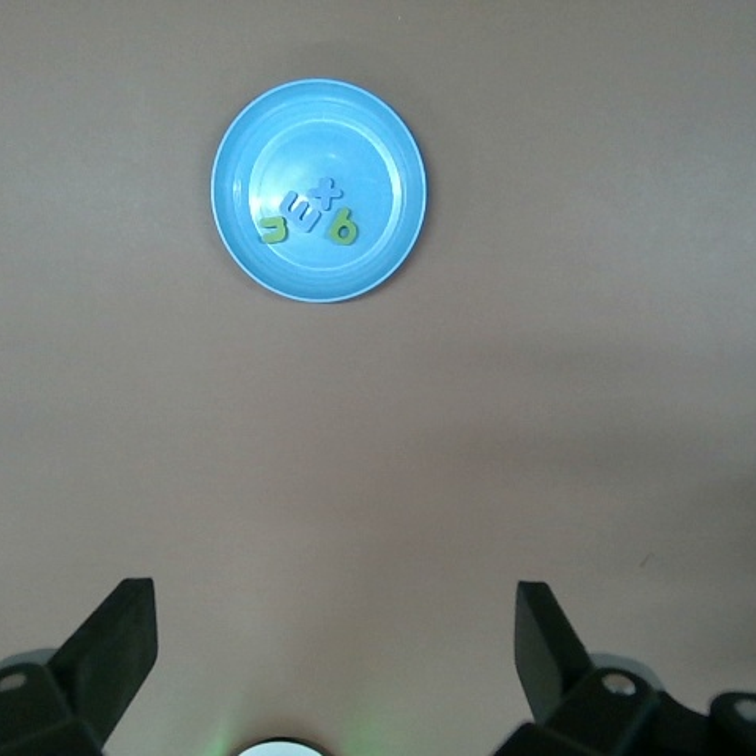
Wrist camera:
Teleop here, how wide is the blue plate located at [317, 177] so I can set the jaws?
approx. 200 mm
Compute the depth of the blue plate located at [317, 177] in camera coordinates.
approx. 578 mm
